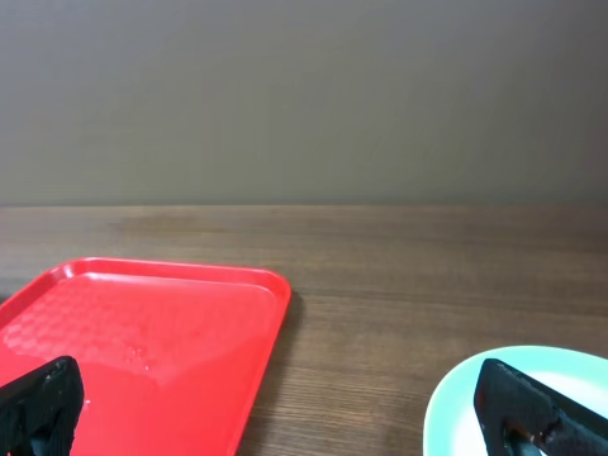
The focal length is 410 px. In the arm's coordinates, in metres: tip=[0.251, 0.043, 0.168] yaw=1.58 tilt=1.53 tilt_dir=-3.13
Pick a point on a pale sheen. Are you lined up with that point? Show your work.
Pale sheen: at (132, 329)
Where the gripper would land if lowered straight down: below the picture
Offset right in the picture ≈ -0.159 m
Offset up in the picture ≈ 0.238 m
Picture right, in the arm's axes = (cos(yaw), sin(yaw)) = (cos(1.58), sin(1.58)) = (-0.009, 1.000)
Picture up, in the arm's axes = (-sin(yaw), cos(yaw)) = (-1.000, -0.009)
Move = offset right × picture right + offset up × picture up = -0.159 × (-0.009, 1.000) + 0.238 × (-1.000, -0.009) = (-0.237, -0.161) m
Target = tip + move = (0.251, 0.043) + (-0.237, -0.161) = (0.014, -0.118) m
Length of the move = √((-0.237)² + (-0.161)²) = 0.287 m
Lined up (within 0.02 m)? 0.287 ≥ 0.02, so no
